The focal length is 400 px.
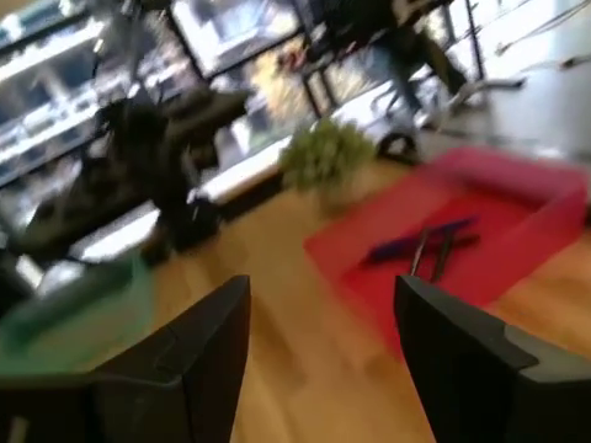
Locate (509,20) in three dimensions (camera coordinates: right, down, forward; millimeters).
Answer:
(1916, -1808, 3586)

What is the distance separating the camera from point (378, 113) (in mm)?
3417

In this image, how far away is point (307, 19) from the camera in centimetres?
349.5

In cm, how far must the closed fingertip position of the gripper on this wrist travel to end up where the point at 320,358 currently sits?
32.6

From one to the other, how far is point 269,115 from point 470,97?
165.0cm

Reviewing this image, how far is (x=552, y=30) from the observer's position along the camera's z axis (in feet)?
11.652

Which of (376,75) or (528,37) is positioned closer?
(376,75)

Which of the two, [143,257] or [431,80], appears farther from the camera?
[431,80]

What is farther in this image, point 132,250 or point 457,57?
point 457,57

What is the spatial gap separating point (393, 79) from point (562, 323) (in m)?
3.147

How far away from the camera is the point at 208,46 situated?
133.79 inches

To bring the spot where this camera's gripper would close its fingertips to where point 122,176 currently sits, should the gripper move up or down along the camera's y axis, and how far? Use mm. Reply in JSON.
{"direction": "up", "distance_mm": 83}

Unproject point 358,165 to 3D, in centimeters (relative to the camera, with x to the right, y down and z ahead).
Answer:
(9.4, -8.3, 59.3)

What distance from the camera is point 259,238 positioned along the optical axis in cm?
68.4

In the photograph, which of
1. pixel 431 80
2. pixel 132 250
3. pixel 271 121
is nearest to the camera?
pixel 132 250

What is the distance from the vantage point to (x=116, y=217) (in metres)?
1.053

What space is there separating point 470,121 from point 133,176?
267.8 centimetres

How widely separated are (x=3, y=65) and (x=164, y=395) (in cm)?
403.2

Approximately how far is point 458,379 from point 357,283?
1.365ft

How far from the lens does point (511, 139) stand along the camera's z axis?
7.610ft

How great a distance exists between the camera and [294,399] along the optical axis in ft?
1.248

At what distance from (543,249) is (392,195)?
184mm

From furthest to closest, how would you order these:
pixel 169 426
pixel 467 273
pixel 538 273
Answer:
pixel 538 273 → pixel 467 273 → pixel 169 426

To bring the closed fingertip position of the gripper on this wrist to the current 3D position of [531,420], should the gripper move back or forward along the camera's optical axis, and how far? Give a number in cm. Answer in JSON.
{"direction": "back", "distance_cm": 5.3}

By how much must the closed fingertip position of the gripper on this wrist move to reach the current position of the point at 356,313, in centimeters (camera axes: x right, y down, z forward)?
(5.9, 8.3, 33.6)

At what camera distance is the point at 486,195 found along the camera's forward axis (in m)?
0.526

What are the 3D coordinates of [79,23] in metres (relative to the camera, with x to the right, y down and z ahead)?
(-1.740, -1.591, 3.158)
